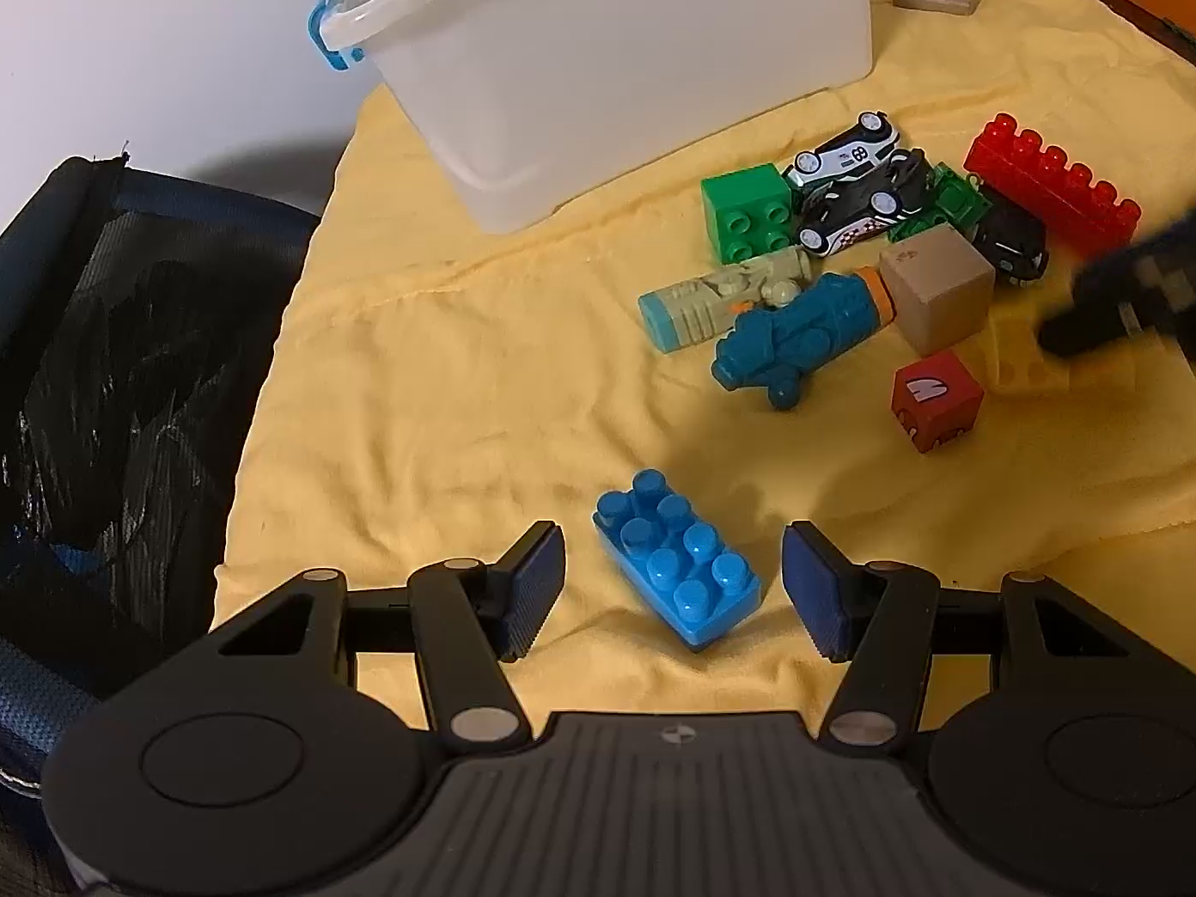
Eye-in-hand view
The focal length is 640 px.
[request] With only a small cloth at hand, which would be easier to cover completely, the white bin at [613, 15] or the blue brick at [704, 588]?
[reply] the blue brick
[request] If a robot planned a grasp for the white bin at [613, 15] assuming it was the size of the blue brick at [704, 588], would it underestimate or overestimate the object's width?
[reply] underestimate
